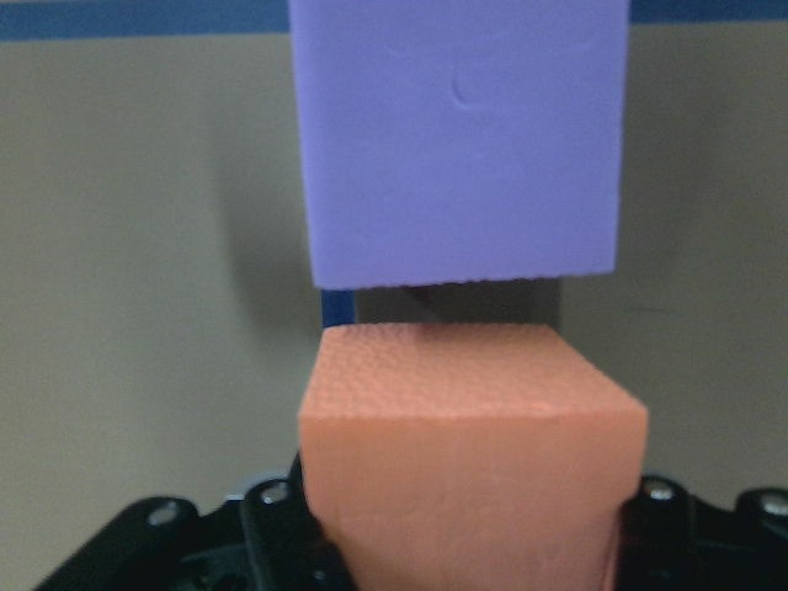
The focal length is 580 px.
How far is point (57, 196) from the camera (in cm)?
17.1
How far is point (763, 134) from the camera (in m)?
0.163
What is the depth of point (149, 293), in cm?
17.9
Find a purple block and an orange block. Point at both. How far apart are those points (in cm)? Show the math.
Purple block: pixel (461, 120), depth: about 10.3 cm
Orange block: pixel (472, 454), depth: about 9.5 cm
Gap across the image: about 5.8 cm
Depth gap = 10.3 - 9.5 = 0.8 cm
Straight-line distance = sqrt(gap across the image^2 + depth gap^2) = sqrt(5.8^2 + 0.8^2) = 5.9 cm
